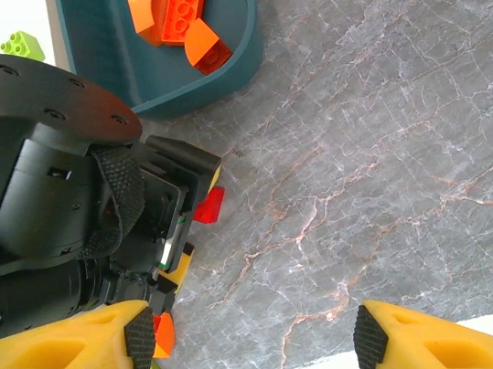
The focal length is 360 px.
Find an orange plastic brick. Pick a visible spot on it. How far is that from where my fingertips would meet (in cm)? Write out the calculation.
Where the fingertips would meet: at (253, 316), depth ≈ 9.3 cm
Orange plastic brick: at (207, 52), depth ≈ 29.4 cm
Ahead = object depth − fingertip depth = 29.4 − 9.3 = 20.1 cm
Right of the fingertips ≈ -3.8 cm
Down from the fingertips ≈ -14.2 cm
Total distance = √(ahead² + right² + down²) = √(20.1² + (-3.8)² + (-14.2)²) = 24.9 cm
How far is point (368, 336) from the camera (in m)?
0.09
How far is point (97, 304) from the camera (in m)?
0.19
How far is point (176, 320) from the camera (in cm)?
32.8
